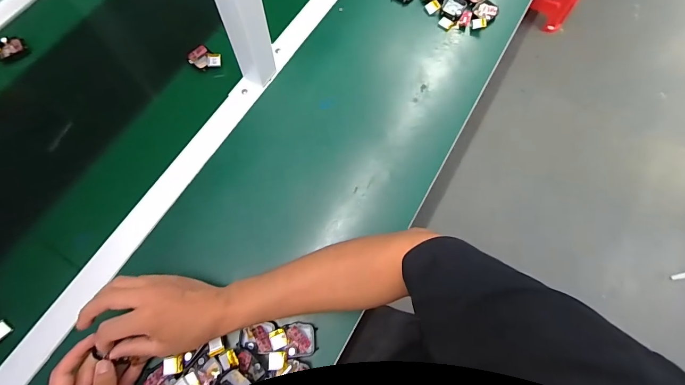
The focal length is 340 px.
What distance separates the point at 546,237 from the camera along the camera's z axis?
3.702 feet

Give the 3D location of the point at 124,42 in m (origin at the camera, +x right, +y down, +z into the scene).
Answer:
(-0.478, -0.329, 0.746)

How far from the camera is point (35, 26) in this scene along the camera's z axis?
1.875ft

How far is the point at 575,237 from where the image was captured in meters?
1.09

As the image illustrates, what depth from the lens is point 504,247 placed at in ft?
3.90

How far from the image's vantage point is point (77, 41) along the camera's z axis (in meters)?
0.65

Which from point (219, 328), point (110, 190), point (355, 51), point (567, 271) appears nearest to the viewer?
point (219, 328)

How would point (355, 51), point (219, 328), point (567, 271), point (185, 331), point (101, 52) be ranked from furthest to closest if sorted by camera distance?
point (567, 271), point (101, 52), point (355, 51), point (219, 328), point (185, 331)

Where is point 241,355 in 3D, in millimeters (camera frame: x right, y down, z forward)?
(-119, 192, 401)

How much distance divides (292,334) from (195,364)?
11.7 cm

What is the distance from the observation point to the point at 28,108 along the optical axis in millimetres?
591

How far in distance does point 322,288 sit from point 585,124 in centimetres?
154.1

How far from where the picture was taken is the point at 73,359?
350mm

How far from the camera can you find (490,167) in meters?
1.21

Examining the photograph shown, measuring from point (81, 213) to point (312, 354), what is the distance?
1.209ft

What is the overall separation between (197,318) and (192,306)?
1.4cm

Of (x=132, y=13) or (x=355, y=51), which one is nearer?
(x=355, y=51)

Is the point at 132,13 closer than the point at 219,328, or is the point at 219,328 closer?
the point at 219,328

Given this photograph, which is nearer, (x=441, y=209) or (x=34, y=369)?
(x=34, y=369)

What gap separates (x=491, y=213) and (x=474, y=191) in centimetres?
9.8

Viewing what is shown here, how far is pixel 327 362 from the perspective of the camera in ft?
1.37

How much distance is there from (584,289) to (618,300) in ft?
0.37

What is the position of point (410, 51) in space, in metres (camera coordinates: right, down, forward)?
(0.120, -0.249, 0.601)
